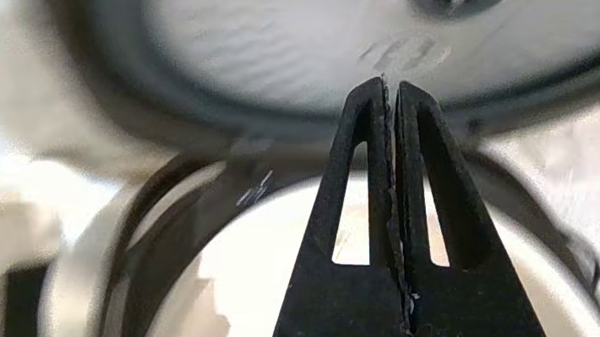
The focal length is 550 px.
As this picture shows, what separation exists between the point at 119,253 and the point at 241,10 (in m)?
0.186

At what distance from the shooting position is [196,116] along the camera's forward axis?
21.6 cm

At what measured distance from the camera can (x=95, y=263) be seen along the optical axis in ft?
1.380

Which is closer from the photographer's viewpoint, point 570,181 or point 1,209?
point 1,209

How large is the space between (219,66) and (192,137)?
0.050 m

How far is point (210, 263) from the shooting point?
0.269 metres

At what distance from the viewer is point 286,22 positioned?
17.5 cm

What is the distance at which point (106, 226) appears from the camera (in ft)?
1.403

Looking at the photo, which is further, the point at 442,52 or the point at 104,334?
the point at 104,334

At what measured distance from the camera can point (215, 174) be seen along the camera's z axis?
0.299 metres

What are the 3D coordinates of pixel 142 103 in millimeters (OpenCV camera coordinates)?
(-57, -24, 199)

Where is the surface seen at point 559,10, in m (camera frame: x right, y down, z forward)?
(0.101, -0.061, 0.202)

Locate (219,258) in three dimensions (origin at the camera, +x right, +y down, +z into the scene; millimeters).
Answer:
(-39, 43, 271)

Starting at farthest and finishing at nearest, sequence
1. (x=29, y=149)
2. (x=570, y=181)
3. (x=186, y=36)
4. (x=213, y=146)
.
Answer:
1. (x=570, y=181)
2. (x=29, y=149)
3. (x=213, y=146)
4. (x=186, y=36)

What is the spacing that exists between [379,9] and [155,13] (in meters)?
0.072

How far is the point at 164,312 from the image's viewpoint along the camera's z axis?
0.255 metres

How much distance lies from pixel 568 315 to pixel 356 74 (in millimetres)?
178

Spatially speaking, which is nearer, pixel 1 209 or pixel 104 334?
pixel 104 334

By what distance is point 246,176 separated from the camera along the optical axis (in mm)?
295

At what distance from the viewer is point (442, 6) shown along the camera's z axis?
0.608 feet

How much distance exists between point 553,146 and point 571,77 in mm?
362

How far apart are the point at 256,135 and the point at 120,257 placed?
0.111 meters

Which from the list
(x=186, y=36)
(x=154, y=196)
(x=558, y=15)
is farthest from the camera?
(x=154, y=196)
